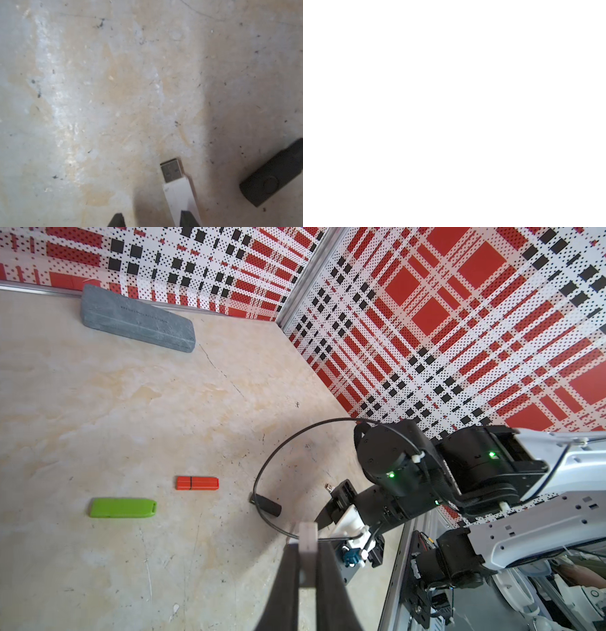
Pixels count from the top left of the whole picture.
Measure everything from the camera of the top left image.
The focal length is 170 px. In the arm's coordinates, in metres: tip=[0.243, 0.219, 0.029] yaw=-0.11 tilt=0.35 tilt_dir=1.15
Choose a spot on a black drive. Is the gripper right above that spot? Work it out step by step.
Black drive: pixel (278, 171)
Going straight down, the gripper lands at: (148, 205)
Offset right in the image ≈ 0.086 m
Offset up in the image ≈ 0.025 m
Image right, in the arm's axes = (cos(yaw), sin(yaw)) = (cos(-0.11), sin(-0.11)) = (0.994, -0.110)
Image up, in the arm's axes = (-sin(yaw), cos(yaw)) = (0.110, 0.994)
Move = offset right · image right + offset up · image up = 0.086 · (0.994, -0.110) + 0.025 · (0.110, 0.994) = (0.088, 0.015) m
Goal = tip + move = (0.243, 0.219) + (0.088, 0.015) = (0.331, 0.234) m
Length of the move = √(0.088² + 0.015²) = 0.089 m
Lined up (within 0.02 m)? 0.089 ≥ 0.02, so no
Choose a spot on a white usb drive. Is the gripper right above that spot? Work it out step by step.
White usb drive: pixel (178, 194)
Going straight down, the gripper lands at: (148, 205)
Offset right in the image ≈ 0.020 m
Offset up in the image ≈ 0.009 m
Image right, in the arm's axes = (cos(yaw), sin(yaw)) = (cos(-0.11), sin(-0.11)) = (0.994, -0.110)
Image up, in the arm's axes = (-sin(yaw), cos(yaw)) = (0.110, 0.994)
Move = offset right · image right + offset up · image up = 0.020 · (0.994, -0.110) + 0.009 · (0.110, 0.994) = (0.021, 0.007) m
Goal = tip + move = (0.243, 0.219) + (0.021, 0.007) = (0.264, 0.226) m
Length of the move = √(0.021² + 0.007²) = 0.022 m
Lined up (within 0.02 m)? 0.022 ≥ 0.02, so no
